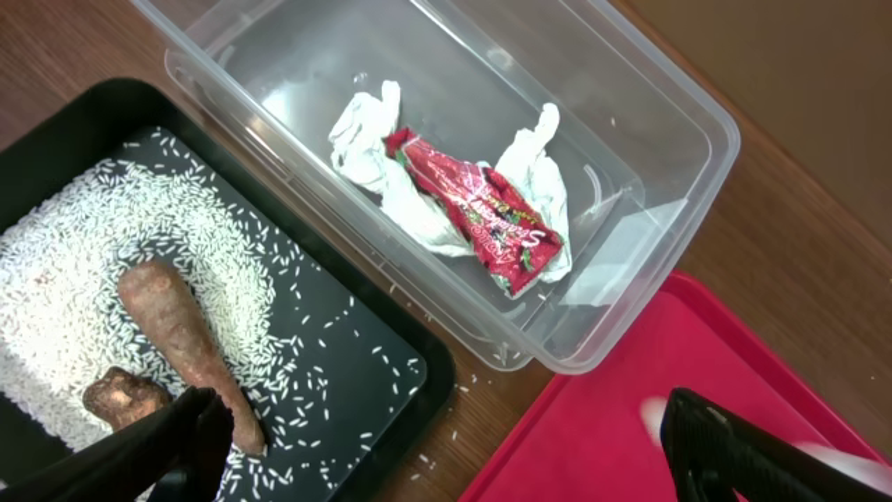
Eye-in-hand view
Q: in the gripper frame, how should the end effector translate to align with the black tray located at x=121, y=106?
Left: 7.8 inches / up: 1.3 inches.
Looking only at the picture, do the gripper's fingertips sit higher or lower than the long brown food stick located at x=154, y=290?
Lower.
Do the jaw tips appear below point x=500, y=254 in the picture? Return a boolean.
True.
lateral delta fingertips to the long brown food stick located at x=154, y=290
Left: 6.3 inches.
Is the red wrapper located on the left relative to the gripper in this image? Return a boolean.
False
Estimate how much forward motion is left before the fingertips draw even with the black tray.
8.4 inches.
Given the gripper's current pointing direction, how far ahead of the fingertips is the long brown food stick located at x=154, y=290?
5.6 inches.
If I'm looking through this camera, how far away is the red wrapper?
11.8 inches.
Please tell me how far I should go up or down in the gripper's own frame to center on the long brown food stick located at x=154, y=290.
Down: 2.1 inches.
